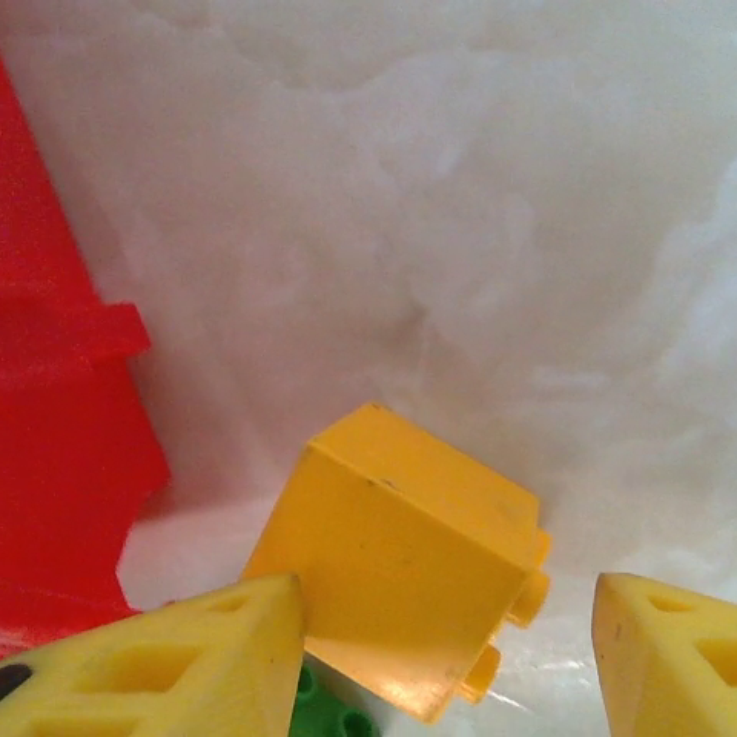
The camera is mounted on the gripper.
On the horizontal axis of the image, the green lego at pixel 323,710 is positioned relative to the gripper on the left.
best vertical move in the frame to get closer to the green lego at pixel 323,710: down
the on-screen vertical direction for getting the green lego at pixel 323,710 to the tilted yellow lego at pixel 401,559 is up
